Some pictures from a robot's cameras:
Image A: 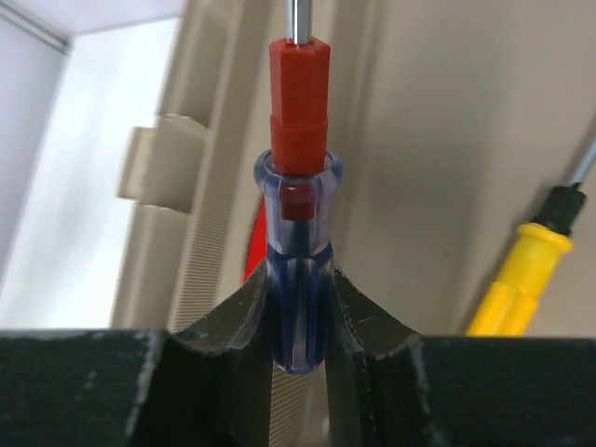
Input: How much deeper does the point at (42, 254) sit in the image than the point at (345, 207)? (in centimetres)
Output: 37.8 cm
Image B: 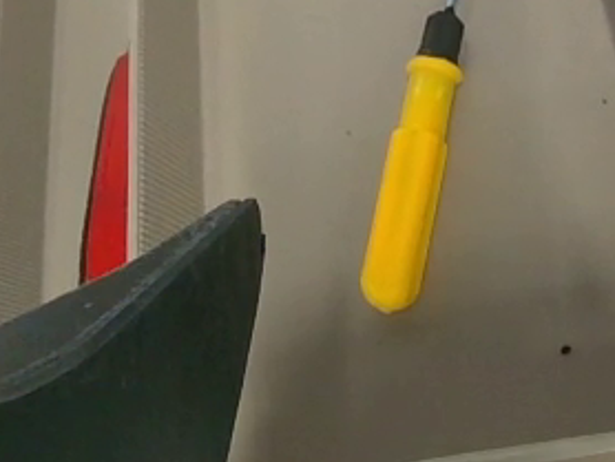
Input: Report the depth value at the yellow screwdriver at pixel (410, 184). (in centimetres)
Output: 26.9 cm
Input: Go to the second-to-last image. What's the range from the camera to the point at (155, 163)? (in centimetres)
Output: 38.4 cm
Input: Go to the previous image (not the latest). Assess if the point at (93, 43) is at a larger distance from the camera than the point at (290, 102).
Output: yep
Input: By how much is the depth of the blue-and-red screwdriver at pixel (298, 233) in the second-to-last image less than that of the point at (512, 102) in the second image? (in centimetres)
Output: 18.2 cm
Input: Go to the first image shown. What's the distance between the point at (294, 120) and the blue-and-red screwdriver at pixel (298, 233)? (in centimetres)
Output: 2.9 cm
